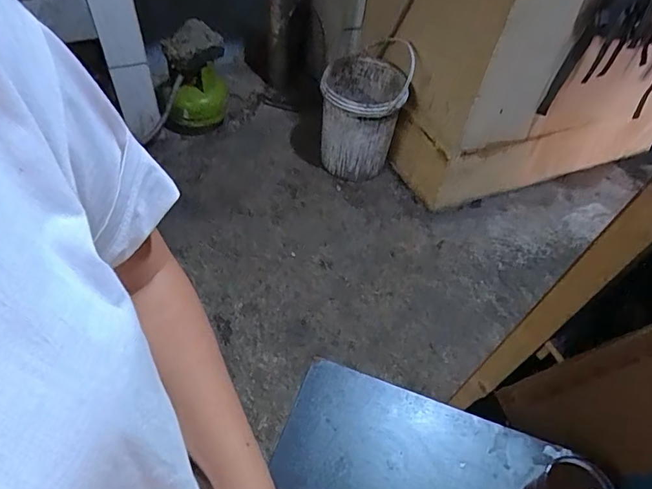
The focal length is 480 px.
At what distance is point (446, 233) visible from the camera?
5.737 feet

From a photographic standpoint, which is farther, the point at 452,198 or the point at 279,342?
the point at 452,198

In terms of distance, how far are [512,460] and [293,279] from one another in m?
1.02

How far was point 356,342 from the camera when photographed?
1.46 meters

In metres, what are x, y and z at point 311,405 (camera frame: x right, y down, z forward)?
(-0.019, 0.201, 0.590)

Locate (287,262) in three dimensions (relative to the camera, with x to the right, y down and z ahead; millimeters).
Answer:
(-125, 58, 1558)

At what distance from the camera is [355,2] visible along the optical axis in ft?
5.57

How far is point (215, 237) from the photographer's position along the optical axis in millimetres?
1617

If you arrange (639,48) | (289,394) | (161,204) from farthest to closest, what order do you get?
(639,48)
(289,394)
(161,204)

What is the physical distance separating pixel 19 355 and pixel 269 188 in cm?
158.1

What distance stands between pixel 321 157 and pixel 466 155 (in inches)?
20.71

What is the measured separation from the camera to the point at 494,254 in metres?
1.71

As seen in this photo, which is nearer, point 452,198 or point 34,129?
point 34,129

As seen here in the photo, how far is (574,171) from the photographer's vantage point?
210.4 centimetres

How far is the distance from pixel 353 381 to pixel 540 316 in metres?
0.33

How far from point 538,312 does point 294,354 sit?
80.6 cm

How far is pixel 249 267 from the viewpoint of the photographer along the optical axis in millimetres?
1549

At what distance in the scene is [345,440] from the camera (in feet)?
1.88

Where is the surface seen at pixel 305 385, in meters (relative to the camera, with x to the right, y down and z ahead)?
(-0.026, 0.179, 0.602)

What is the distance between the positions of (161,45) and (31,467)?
5.361 feet

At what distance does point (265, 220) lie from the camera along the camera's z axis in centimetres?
166.0

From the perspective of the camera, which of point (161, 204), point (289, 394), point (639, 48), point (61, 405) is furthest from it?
point (639, 48)
